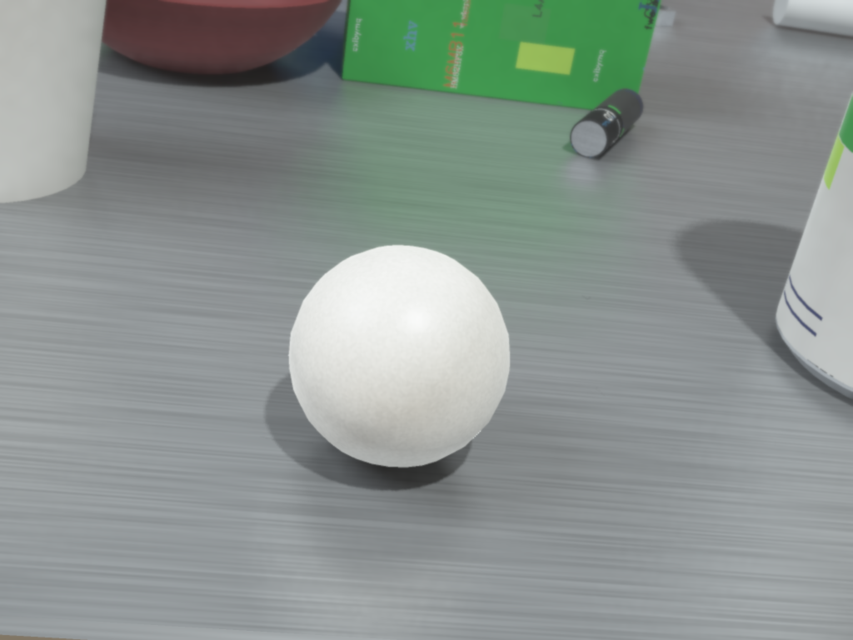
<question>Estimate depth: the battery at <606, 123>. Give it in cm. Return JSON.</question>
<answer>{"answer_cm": 38}</answer>
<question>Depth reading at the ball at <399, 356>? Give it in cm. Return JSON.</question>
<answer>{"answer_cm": 19}</answer>
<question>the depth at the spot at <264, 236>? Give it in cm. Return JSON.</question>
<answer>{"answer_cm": 30}</answer>
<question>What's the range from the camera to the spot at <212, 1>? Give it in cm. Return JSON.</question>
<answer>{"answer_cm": 46}</answer>
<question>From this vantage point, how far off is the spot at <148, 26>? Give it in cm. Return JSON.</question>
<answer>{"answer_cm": 37}</answer>
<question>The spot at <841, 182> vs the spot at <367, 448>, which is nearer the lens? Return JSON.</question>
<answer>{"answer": "spot at <367, 448>"}</answer>
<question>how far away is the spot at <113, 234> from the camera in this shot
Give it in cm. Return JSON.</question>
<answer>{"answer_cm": 28}</answer>
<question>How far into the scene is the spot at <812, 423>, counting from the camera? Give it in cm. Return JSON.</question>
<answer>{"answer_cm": 25}</answer>
